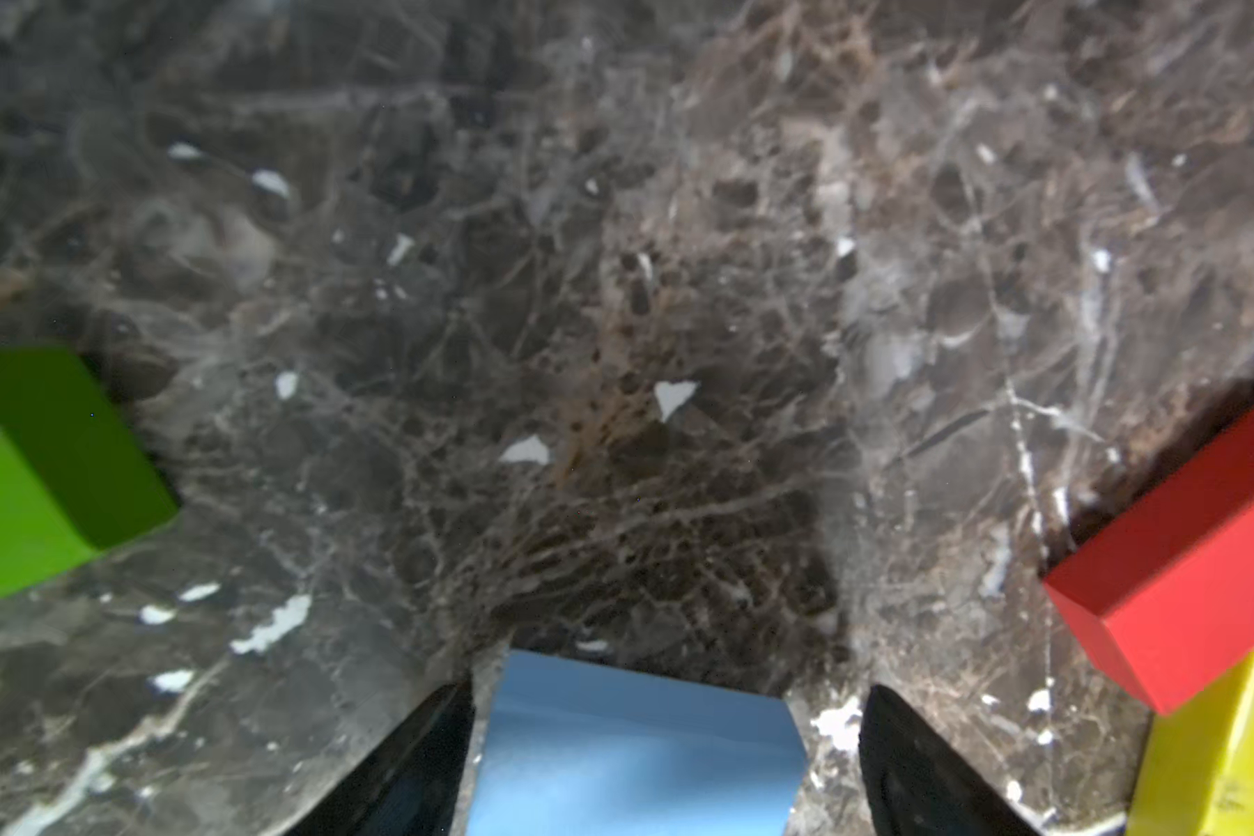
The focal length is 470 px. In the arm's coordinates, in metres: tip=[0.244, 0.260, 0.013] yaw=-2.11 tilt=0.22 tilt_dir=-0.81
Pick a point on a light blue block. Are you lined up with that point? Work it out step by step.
Light blue block: at (636, 746)
Spot straight below the gripper: (665, 694)
Error right in the picture ~ -0.006 m
Error up in the picture ~ 0.004 m
Picture right, in the arm's axes = (cos(yaw), sin(yaw)) = (cos(-2.11), sin(-2.11)) = (-0.513, -0.858)
Picture up, in the arm's axes = (-sin(yaw), cos(yaw)) = (0.858, -0.513)
Move = error right * picture right + error up * picture up = -0.006 * (-0.513, -0.858) + 0.004 * (0.858, -0.513) = (0.007, 0.003) m
Goal = tip + move = (0.244, 0.260) + (0.007, 0.003) = (0.251, 0.263) m
Distance to move = sqrt(0.007**2 + 0.003**2) = 0.008 m
Lined up (within 0.02 m)? 0.008 < 0.02, so yes
